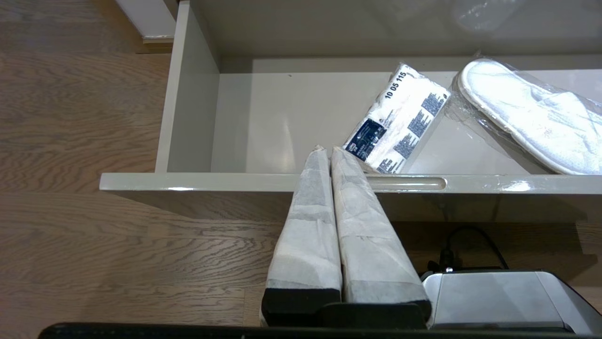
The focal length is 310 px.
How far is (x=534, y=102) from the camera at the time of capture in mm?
476

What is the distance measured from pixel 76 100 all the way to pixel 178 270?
2.209 ft

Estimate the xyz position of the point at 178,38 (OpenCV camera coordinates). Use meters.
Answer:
(-0.160, -0.178, 0.402)

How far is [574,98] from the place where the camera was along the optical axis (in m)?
0.462

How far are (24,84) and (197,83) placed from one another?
1006 millimetres

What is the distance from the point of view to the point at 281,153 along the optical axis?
515 millimetres

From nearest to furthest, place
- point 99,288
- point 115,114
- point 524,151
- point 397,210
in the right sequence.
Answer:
point 397,210 → point 524,151 → point 99,288 → point 115,114

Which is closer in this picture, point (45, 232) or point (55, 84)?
point (45, 232)

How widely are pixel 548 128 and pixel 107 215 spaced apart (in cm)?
105.4

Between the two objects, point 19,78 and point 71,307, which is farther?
point 19,78

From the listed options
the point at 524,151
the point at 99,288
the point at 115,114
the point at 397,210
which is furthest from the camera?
the point at 115,114

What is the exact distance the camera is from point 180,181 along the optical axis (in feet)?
0.973

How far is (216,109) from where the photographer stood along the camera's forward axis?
0.541 metres

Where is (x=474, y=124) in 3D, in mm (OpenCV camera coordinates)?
(293, -83, 513)

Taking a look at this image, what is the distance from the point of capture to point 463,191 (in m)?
0.280

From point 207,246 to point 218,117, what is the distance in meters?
0.448

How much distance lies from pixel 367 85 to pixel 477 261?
585 millimetres

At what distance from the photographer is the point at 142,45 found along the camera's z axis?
105.4cm

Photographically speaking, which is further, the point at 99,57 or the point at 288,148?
the point at 99,57

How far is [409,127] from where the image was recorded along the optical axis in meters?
0.477

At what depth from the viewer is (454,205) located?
0.338m

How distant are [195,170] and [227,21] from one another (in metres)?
0.238

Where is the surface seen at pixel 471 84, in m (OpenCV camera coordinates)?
(0.285, -0.150, 0.508)
